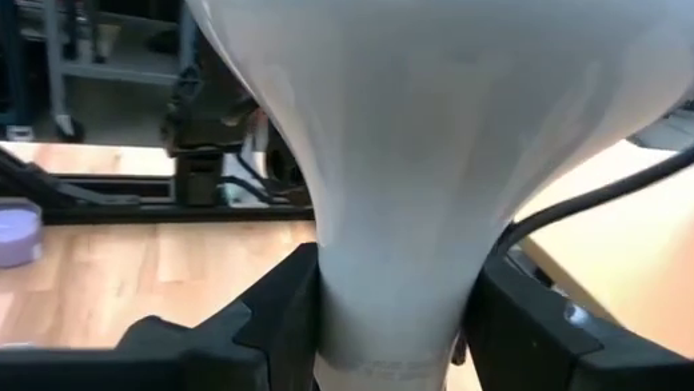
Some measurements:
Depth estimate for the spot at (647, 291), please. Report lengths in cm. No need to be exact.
roughly 54 centimetres
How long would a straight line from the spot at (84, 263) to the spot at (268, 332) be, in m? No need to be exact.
roughly 0.40 metres
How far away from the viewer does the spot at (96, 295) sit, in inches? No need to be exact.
roughly 14 inches
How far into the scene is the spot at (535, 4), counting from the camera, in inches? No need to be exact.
roughly 2 inches
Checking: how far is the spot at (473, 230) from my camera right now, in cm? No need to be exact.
roughly 7 centimetres
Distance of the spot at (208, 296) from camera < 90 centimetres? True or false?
true
